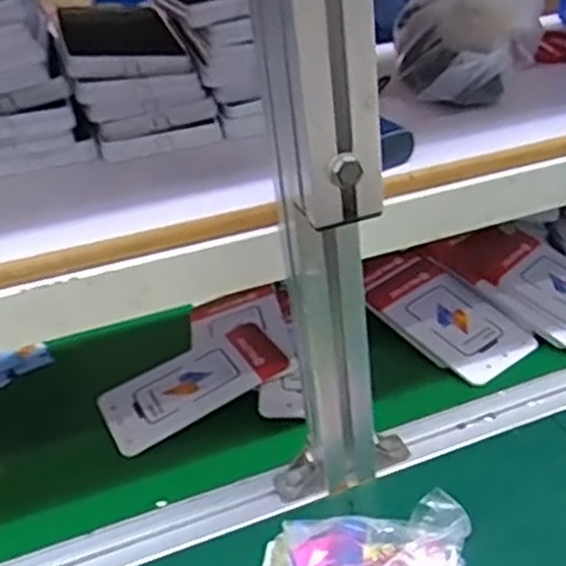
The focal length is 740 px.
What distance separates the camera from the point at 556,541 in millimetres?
503

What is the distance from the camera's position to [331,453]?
538 millimetres

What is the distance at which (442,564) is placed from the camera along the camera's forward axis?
1.564ft

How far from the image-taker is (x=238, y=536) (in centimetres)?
54.2

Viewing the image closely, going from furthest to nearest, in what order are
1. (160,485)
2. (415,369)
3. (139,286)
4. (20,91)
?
(415,369), (160,485), (20,91), (139,286)

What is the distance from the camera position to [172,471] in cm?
61.7

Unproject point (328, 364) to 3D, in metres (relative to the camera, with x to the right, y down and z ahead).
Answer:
(0.031, 0.055, 0.497)

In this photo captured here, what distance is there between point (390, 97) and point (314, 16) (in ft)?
0.981

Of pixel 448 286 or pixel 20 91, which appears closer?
pixel 20 91

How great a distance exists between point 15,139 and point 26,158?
18 mm

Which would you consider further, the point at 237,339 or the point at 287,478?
the point at 237,339

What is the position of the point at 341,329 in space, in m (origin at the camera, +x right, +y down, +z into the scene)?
(0.039, 0.031, 0.486)

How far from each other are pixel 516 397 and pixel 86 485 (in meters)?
0.366

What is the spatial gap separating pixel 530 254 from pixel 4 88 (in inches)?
19.60

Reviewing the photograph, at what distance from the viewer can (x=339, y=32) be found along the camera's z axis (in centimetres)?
35.0

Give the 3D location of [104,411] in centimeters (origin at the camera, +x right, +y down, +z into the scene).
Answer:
(-15.3, 11.2, 66.8)

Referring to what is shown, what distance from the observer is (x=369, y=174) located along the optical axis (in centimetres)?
39.1

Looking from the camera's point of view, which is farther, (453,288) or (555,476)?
(453,288)

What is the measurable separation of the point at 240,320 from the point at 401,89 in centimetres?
26.9

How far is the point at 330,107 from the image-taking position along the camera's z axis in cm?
36.9

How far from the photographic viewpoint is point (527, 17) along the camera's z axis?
0.592m

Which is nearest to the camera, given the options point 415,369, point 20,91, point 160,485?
point 20,91

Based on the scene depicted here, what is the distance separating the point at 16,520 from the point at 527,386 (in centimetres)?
43.5
